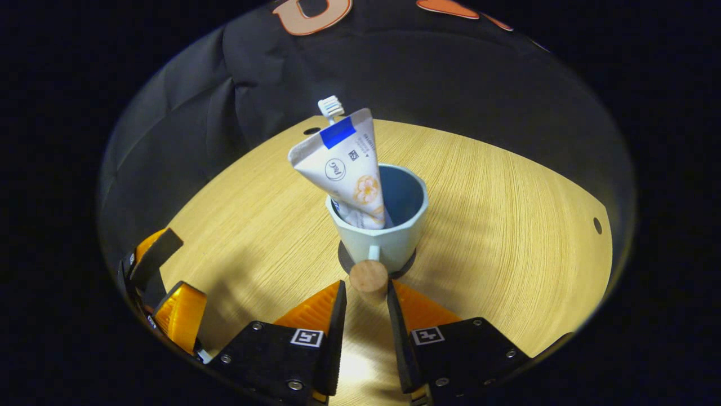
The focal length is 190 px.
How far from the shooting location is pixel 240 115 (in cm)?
54.1

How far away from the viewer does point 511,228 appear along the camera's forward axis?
0.202m

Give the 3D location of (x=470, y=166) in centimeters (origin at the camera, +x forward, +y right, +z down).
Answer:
(30.3, 21.5, -9.3)

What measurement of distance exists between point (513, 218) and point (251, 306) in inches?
16.41

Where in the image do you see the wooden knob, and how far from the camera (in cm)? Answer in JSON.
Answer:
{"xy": [368, 277], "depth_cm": 10.3}

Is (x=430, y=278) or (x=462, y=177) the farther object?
(x=462, y=177)

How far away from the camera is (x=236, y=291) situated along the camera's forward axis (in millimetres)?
193

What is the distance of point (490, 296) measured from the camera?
151 millimetres

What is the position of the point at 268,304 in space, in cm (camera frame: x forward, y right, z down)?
(18.1, -12.1, 14.2)

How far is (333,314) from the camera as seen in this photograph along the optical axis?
3.32 inches

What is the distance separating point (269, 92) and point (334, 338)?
0.754 metres

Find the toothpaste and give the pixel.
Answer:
(349, 169)

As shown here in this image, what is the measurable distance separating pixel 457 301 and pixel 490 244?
0.098 meters

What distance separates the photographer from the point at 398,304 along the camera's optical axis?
0.095 m

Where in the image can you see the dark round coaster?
[345, 264]

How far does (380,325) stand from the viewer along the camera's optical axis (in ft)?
0.497

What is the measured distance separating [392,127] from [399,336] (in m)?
0.504

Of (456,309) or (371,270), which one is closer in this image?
(371,270)

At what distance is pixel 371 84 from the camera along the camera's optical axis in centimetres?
37.1

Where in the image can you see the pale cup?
(388, 239)

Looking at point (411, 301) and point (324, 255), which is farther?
point (324, 255)
